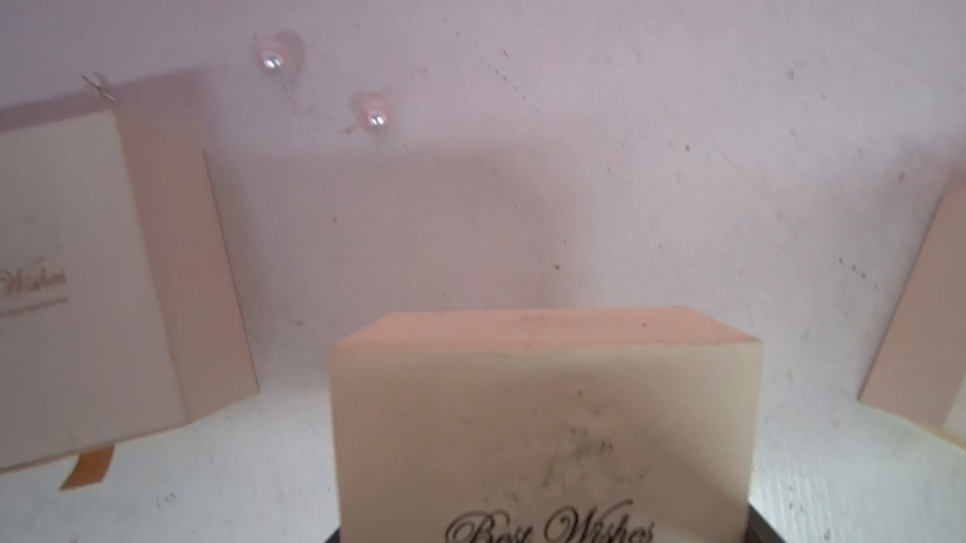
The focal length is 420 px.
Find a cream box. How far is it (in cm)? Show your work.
Pixel: (539, 446)
Edge pixels: (338, 491), (748, 491)
Size in the image = 748 - 338 = 410 px
True size ≈ 7.8 cm
Depth = focal length * true size / size in the image = 420 * 7.8 / 410 = 8.0 cm
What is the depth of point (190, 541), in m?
0.159
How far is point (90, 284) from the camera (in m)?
0.125
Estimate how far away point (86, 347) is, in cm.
12.5
